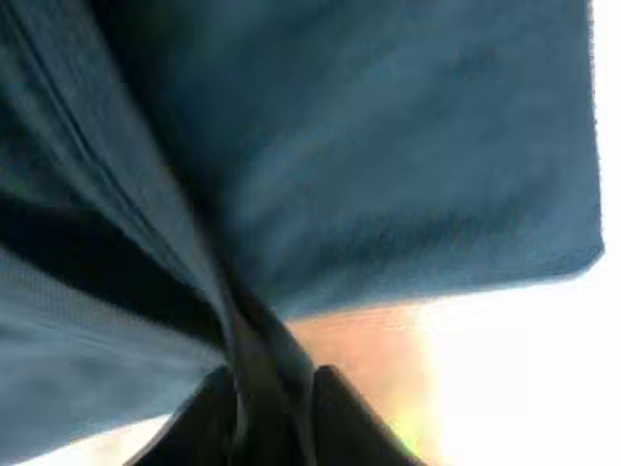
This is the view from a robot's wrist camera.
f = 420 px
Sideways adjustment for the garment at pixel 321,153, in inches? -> Right 0.5 in
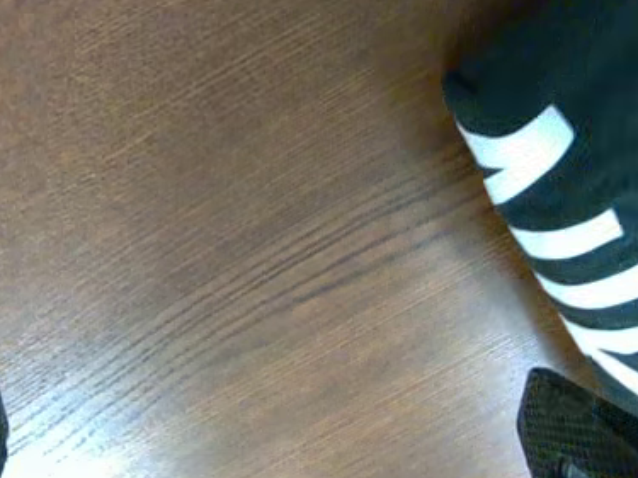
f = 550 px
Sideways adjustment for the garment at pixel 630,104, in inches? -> Right 5.3 in
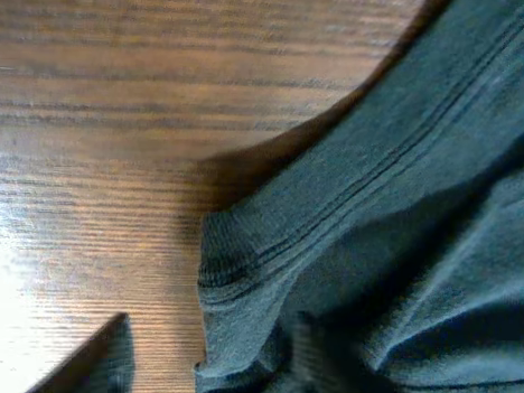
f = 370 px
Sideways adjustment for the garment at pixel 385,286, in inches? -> Right 2.3 in
